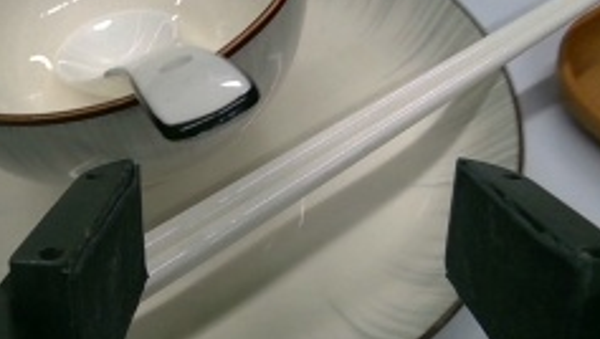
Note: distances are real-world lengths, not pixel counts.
d(pixel (36, 299), pixel (262, 34)): 75 millimetres
depth offset the chopsticks @ (396, 112) relative to pixel (186, 125): 67 millimetres
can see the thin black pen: N
distance from camera to pixel (494, 271): 86 millimetres
pixel (332, 312) to the plate @ (413, 292) straight line: 22 millimetres
